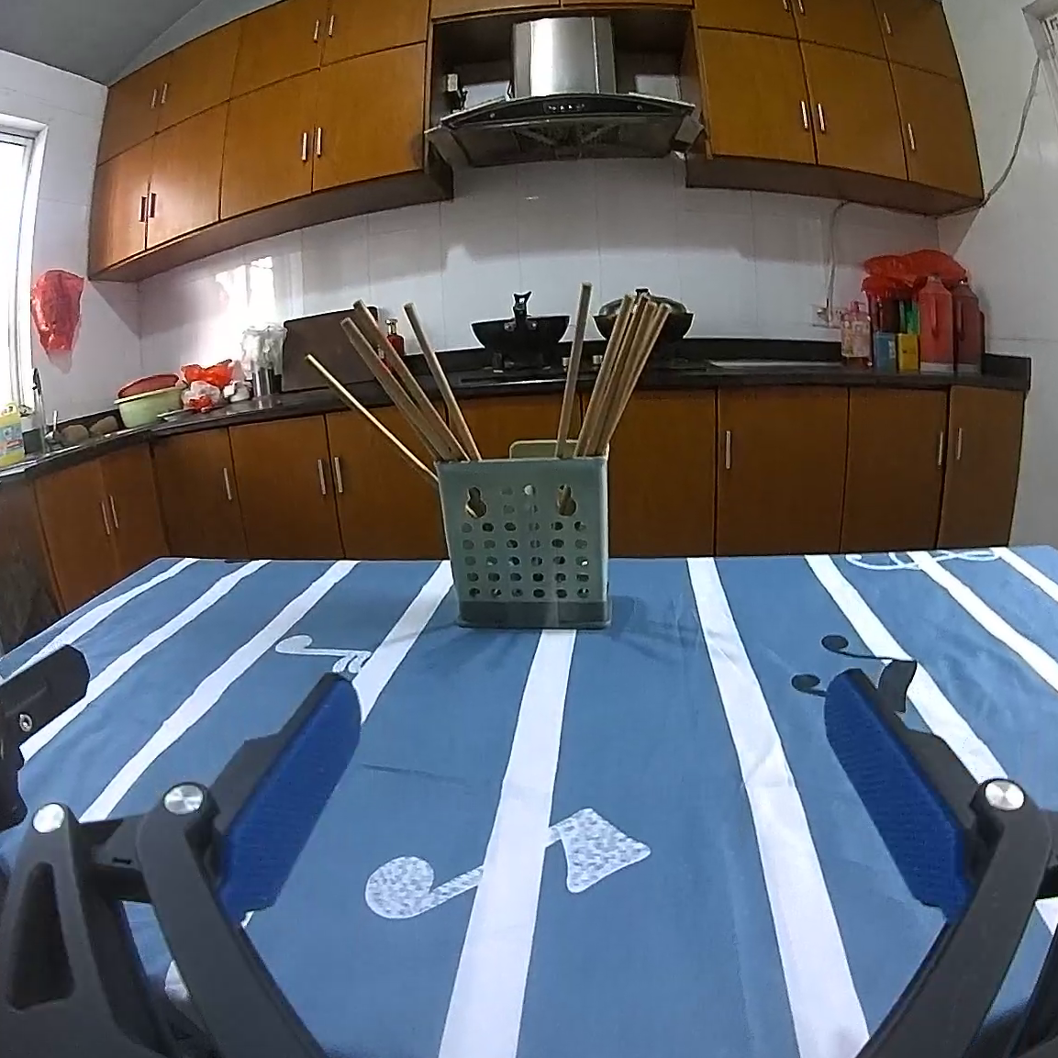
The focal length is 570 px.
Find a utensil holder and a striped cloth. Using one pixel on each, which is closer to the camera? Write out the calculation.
Utensil holder: pixel (522, 523), depth ≈ 42.5 cm
Striped cloth: pixel (594, 871), depth ≈ 22.2 cm
Depths: 22.2 < 42.5
Closer: striped cloth
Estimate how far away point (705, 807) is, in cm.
25.7
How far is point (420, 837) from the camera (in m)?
0.239
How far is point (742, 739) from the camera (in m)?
0.307
